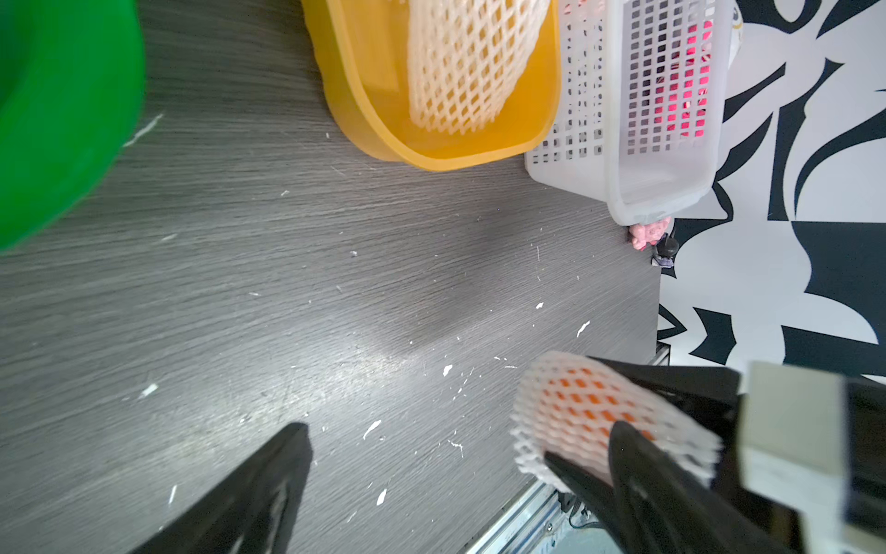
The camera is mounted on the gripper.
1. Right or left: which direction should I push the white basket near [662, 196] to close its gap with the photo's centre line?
Left
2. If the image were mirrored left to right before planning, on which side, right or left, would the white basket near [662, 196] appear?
Left
